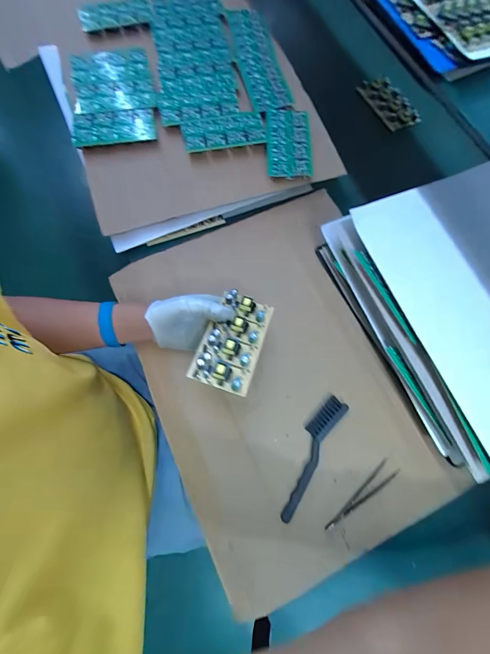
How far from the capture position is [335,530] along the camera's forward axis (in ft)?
1.245

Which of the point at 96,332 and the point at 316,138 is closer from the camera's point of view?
the point at 96,332

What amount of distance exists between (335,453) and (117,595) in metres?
0.292

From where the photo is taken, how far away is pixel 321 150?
0.554 meters

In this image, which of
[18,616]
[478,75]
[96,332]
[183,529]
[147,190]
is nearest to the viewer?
[18,616]

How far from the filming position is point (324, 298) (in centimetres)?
50.7

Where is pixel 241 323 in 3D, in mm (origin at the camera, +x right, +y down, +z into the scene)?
(-5, -5, 388)

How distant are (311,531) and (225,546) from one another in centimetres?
11.0

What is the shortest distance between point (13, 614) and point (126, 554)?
126mm

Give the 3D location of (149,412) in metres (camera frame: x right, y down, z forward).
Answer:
(-0.179, 0.160, 0.559)

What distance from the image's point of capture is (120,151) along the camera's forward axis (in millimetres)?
515

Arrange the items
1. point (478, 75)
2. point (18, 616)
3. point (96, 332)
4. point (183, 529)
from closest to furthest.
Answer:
point (18, 616) → point (96, 332) → point (183, 529) → point (478, 75)

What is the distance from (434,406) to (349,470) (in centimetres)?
13.9

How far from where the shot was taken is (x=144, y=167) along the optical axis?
1.726 feet

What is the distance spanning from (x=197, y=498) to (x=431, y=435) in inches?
12.83

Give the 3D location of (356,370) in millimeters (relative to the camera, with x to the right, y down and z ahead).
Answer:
(170, 65, 453)

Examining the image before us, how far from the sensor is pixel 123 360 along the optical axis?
0.584 meters

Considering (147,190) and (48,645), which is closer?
(48,645)

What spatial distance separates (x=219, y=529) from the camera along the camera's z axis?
0.386 metres

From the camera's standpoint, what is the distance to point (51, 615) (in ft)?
0.573

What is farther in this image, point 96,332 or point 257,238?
point 257,238

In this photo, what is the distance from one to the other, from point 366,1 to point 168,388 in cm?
109.4

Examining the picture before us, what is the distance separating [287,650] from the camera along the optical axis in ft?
0.759
